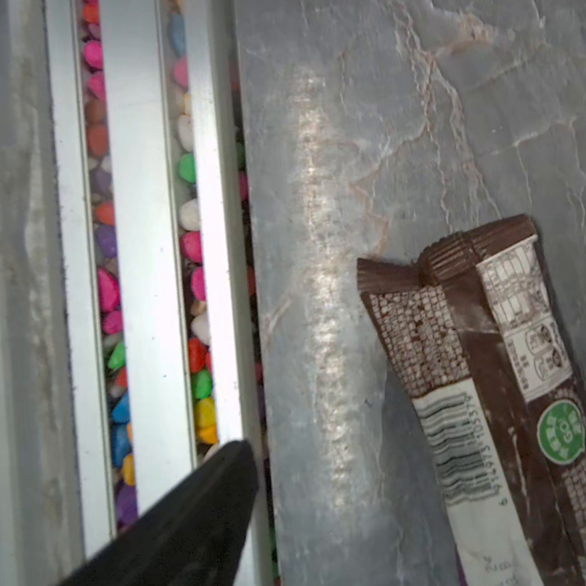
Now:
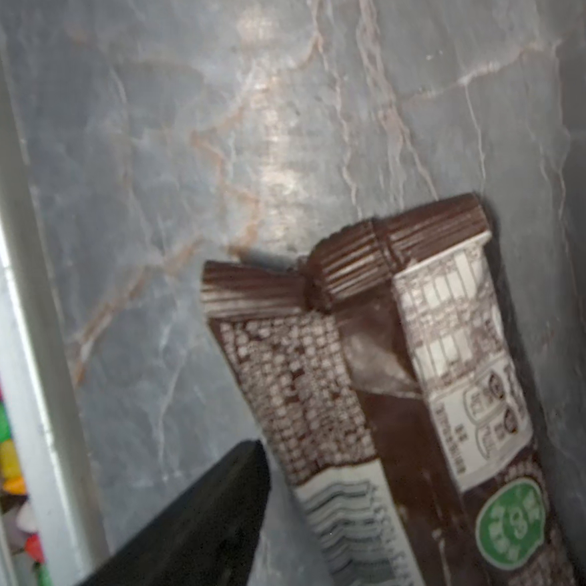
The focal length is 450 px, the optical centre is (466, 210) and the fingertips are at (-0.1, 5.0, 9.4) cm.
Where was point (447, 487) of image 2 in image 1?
[517, 397]
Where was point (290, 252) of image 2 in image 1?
[406, 256]
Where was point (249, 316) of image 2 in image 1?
[385, 290]
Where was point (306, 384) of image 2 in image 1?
[424, 330]
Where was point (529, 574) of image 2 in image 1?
[576, 472]
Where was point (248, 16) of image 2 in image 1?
[387, 112]
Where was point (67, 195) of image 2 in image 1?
[272, 221]
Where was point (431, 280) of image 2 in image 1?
[501, 264]
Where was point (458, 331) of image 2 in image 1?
[520, 293]
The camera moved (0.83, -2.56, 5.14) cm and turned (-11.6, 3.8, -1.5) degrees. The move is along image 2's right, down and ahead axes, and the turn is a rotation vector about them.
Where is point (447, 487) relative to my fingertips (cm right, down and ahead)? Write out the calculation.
In image 1: (517, 397)
Lens distortion: small
Without the rotation = (517, 397) rotated by (11.6, -3.8, 1.5) degrees = (481, 297)
Shift in y = 297 - 487 = -190 px
Pixels from centre = 297 - 210 = 87 px
Depth = (focal length * move down - pixels from centre * move ahead) / shift = (450 * (-2.56) - 87 * 5.14) / (-190) = (-1152 - 447.18) / (-190) = -1599.18 / (-190) = 8.4 cm
Right of the camera: about -0.4 cm
Down from the camera: about 4.9 cm
From the fingertips = (right, down, depth) - fingertips = (-0.4, 4.9, 8.4) - (-0.1, 5.0, 9.4) = (-0.3, -0.1, -1.0) cm
Between the fingers? yes
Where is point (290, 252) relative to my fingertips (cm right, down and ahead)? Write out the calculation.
In image 1: (406, 256)
Lens distortion: small
Without the rotation = (406, 256) rotated by (11.6, -3.8, 1.5) degrees = (375, 163)
Shift in y = 163 - 252 = -89 px
Pixels from centre = 163 - 210 = -47 px
Depth = (focal length * move down - pixels from centre * move ahead) / shift = (450 * (-2.56) - (-47) * 5.14) / (-89) = (-1152 - (-241.58)) / (-89) = -910.42 / (-89) = 10.2 cm
Right of the camera = (x - centre x) * depth / focal length = (290 - 466) * 10.2 / 450 = -4.0 cm
Down from the camera = (y - centre y) * depth / focal length = (252 - 210) * 10.2 / 450 = 1.0 cm
From the fingertips = (right, down, depth) - fingertips = (-4.0, 1.0, 10.2) - (-0.1, 5.0, 9.4) = (-3.9, -4.0, 0.8) cm
Between the fingers? no
